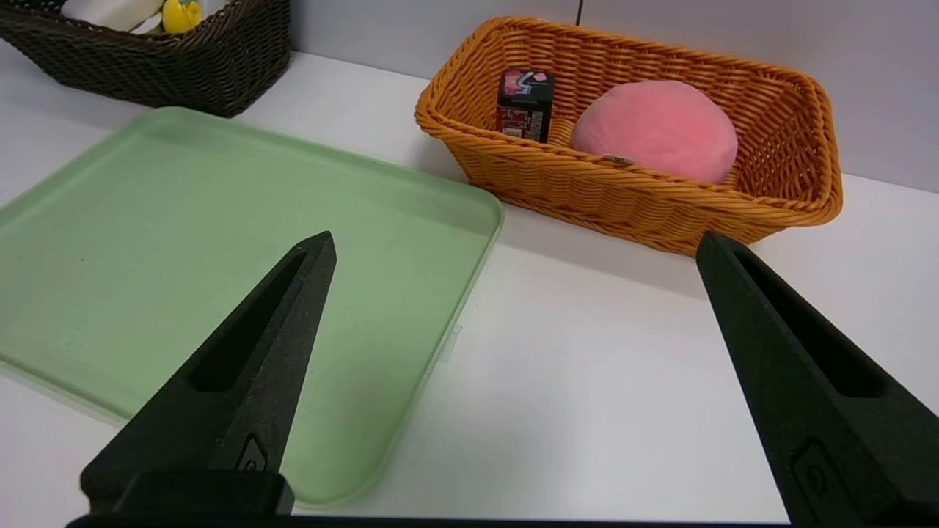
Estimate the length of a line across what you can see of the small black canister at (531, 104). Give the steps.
Actual size ≈ 3.9 cm
Endpoints: (497, 101), (551, 107)
Apparent size = √((551 − 497)² + (107 − 101)²) = 54 px
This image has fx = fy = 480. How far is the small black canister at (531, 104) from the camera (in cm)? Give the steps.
Distance = focal length × actual size / apparent size = 480 × 3.9 / 54 = 34.7 cm
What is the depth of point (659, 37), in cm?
42.0
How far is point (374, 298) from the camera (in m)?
0.342
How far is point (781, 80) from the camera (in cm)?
39.5
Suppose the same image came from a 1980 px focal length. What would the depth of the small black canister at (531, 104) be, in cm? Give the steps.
Distance = focal length × actual size / apparent size = 1980 × 3.9 / 54 = 143.0 cm
